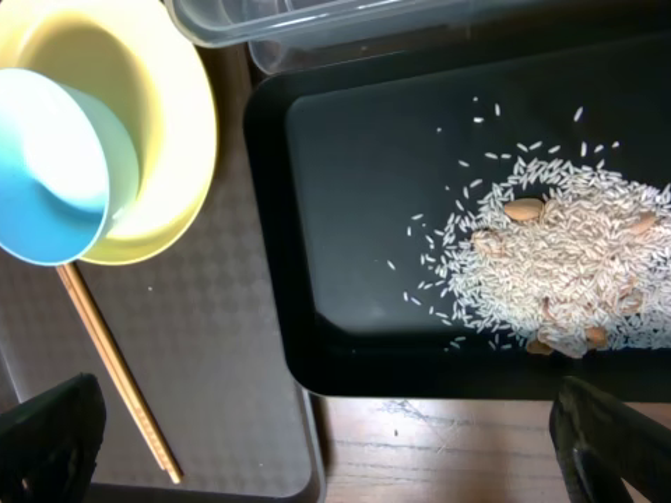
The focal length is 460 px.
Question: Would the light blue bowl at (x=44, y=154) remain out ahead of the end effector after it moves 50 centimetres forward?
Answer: No.

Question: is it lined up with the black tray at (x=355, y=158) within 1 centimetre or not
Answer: No.

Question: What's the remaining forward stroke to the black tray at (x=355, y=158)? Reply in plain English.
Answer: Depth-wise, along the approach, the black tray at (x=355, y=158) lies in front of the fingers by 19.7 centimetres.

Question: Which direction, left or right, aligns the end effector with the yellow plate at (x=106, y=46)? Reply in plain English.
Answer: For alignment with the yellow plate at (x=106, y=46), the direction of travel is left.

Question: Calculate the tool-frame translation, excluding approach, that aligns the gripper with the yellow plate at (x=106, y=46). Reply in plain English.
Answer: To line the gripper up with the yellow plate at (x=106, y=46) in its own frame, it should move 14.0 centimetres to the left and 7.0 centimetres up.

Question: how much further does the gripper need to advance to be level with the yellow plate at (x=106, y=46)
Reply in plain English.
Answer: Depth-wise, along the approach, the yellow plate at (x=106, y=46) lies in front of the fingers by 24.6 centimetres.

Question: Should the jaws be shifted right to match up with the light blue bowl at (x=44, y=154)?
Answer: No.

